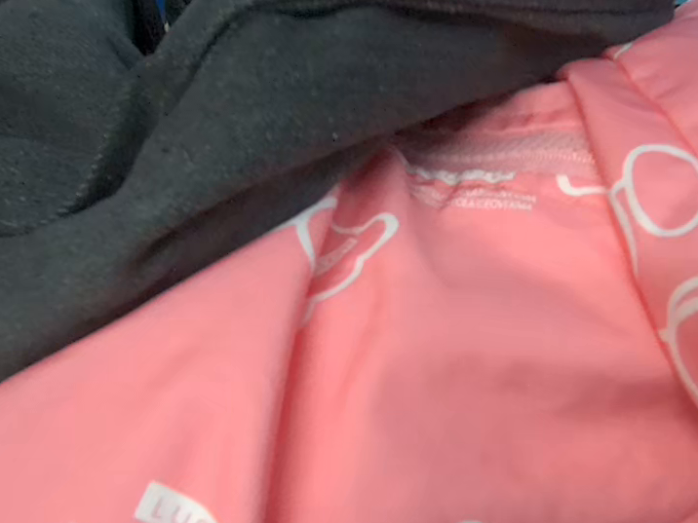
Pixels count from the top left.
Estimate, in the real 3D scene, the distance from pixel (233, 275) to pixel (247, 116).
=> Around 25mm
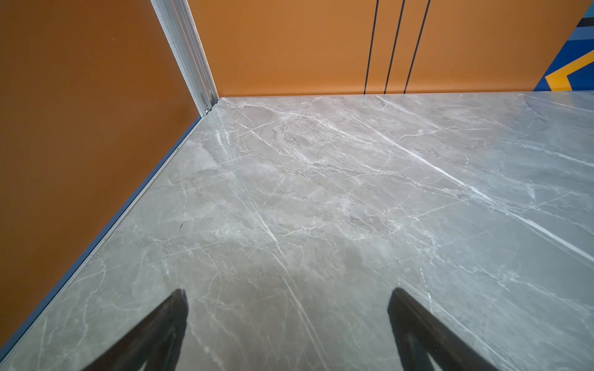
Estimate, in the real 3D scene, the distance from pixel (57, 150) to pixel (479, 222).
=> Around 445mm
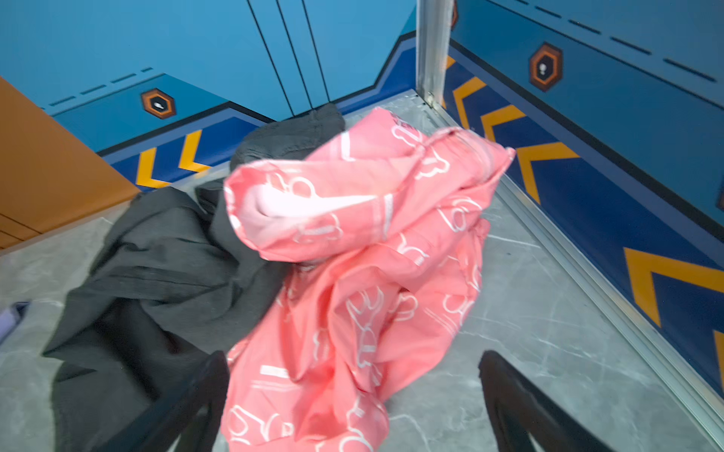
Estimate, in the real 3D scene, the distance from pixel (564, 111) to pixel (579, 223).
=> Around 128mm
